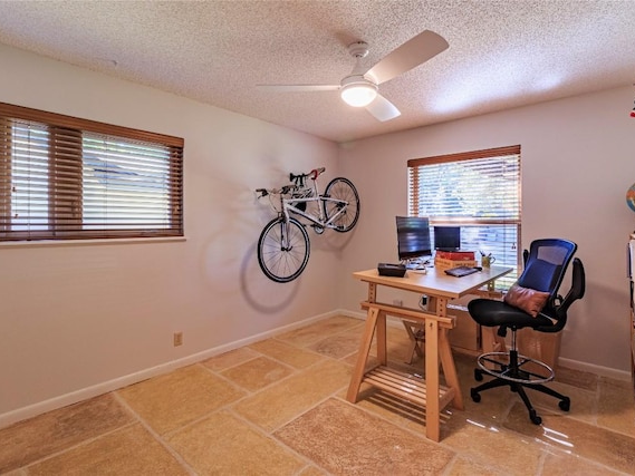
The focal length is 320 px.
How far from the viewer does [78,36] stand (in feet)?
6.77

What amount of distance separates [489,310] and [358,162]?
275 centimetres

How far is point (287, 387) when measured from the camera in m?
2.59

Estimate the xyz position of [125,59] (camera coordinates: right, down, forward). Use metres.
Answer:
(-1.35, -1.26, 2.34)

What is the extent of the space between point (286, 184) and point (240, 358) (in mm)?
1989

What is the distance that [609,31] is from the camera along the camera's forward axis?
6.10ft

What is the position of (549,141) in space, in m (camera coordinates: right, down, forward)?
(2.16, -0.90, 2.93)

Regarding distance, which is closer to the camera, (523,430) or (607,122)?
(523,430)

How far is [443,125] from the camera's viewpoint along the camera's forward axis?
3645 mm

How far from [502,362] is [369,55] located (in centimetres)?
271

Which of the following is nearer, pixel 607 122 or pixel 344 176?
pixel 607 122

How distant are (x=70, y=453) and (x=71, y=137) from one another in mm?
2072

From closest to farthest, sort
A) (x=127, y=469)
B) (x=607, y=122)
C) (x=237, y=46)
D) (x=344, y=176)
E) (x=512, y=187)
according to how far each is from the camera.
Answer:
(x=127, y=469), (x=237, y=46), (x=607, y=122), (x=512, y=187), (x=344, y=176)

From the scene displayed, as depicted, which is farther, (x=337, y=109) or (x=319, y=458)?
(x=337, y=109)

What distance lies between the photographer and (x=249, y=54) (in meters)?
2.23

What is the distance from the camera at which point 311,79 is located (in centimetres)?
259

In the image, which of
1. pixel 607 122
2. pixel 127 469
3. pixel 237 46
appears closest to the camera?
pixel 127 469

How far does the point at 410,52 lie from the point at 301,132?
2.58 m

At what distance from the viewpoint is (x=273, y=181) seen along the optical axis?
3.79m

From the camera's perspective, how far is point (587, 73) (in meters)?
2.37

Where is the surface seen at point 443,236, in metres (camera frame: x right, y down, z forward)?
(1.27, -0.01, 3.22)

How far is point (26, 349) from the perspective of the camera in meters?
2.28

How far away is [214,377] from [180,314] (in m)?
0.66
